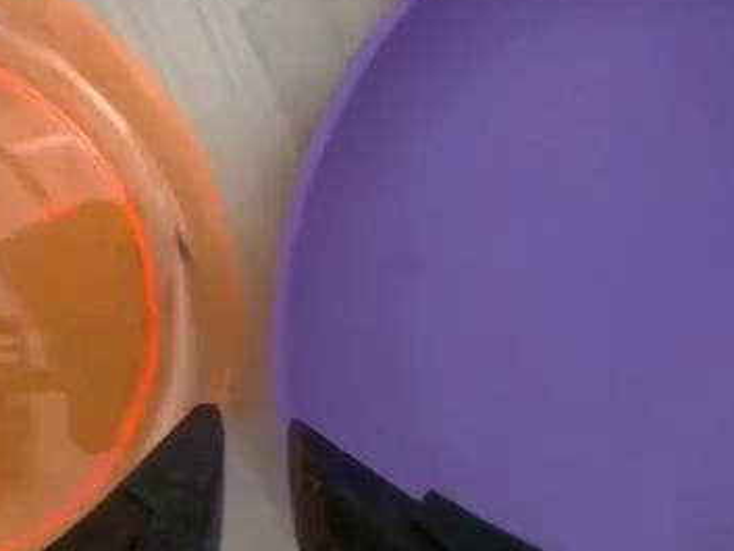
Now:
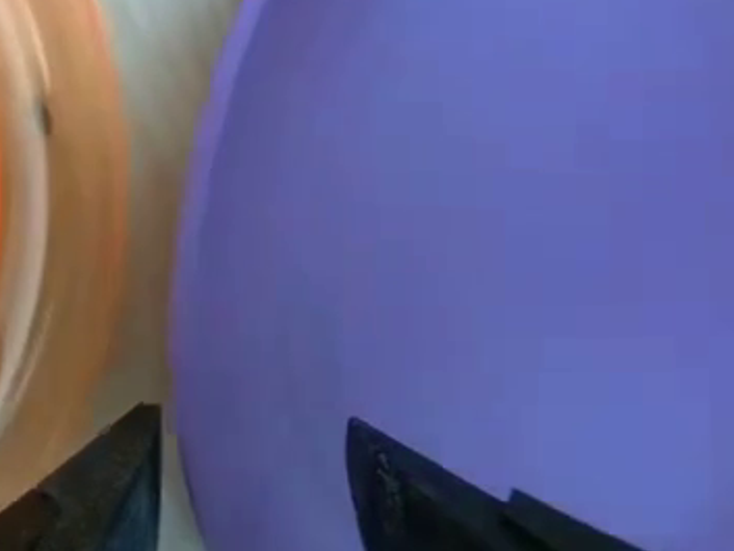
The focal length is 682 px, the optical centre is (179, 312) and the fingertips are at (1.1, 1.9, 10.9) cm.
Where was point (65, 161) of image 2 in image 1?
[198, 278]
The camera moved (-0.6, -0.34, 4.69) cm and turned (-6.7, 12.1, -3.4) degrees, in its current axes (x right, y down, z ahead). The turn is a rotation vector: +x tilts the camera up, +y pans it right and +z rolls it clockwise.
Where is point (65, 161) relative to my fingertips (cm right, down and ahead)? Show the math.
Same point in image 1: (198, 278)
Lens distortion: small
Without the rotation = (198, 278) rotated by (6.7, -12.1, 3.4) degrees = (56, 193)
Disparity in y = 193 - 161 = 32 px
Pixels from centre = 193 - 312 = -119 px
Depth = (focal length * move down - pixels from centre * move ahead) / disparity = (682 * (-0.34) - (-119) * 4.69) / 32 = (-231.88 - (-558.11)) / 32 = 326.23 / 32 = 10.2 cm
Right of the camera = (x - centre x) * depth / focal length = (65 - 179) * 10.2 / 682 = -1.7 cm
Down from the camera = (y - centre y) * depth / focal length = (161 - 312) * 10.2 / 682 = -2.3 cm
Offset = (right, down, depth) - fingertips = (-1.7, -2.3, 10.2) - (1.1, 1.9, 10.9) = (-2.8, -4.2, -0.7) cm
Would closing now pinch that exact spot? no
